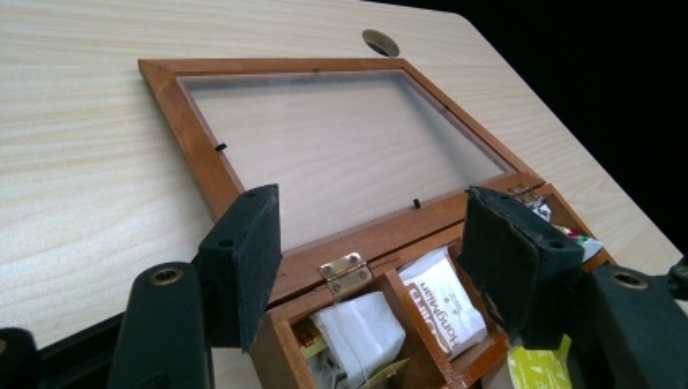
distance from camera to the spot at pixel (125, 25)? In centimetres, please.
That's 26.4 centimetres.
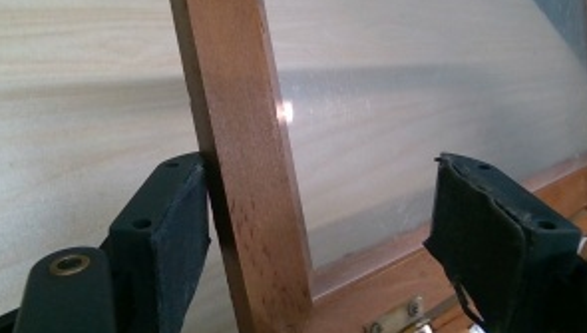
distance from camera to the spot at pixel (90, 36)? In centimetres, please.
That's 17.7 centimetres.
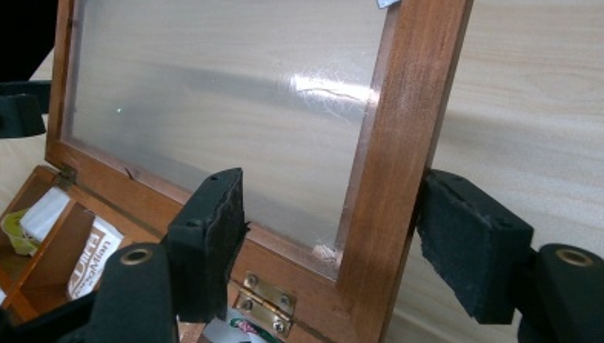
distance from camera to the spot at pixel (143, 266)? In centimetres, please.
That's 6.1 centimetres.
